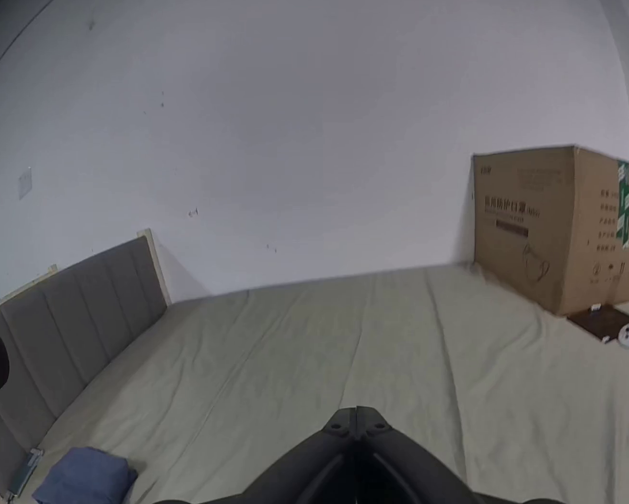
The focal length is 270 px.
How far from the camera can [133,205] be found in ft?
3.83

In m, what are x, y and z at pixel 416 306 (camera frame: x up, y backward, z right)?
(-0.163, -0.783, 0.313)

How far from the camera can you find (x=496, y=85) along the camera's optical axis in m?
0.93

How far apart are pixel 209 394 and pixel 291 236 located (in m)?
0.75

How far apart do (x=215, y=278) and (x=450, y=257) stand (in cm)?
109.1

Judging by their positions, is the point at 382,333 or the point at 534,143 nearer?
the point at 382,333

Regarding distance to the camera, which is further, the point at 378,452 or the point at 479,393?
the point at 479,393

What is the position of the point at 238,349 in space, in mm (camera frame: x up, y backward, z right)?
(-261, -709, -219)

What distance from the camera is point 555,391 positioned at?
32.5 centimetres

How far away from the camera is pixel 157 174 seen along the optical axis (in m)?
1.13

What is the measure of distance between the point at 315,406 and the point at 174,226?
1.07 m

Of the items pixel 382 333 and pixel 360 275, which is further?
pixel 360 275

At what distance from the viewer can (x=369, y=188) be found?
1104mm

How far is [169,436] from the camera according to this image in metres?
0.41

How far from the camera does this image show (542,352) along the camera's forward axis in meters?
0.44

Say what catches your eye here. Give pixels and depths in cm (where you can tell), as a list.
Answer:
- green bed sheet (342, 367): 55.4 cm
- folded blue shirt (82, 491)

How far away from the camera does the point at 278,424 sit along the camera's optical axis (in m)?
0.42

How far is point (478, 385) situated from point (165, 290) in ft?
4.41
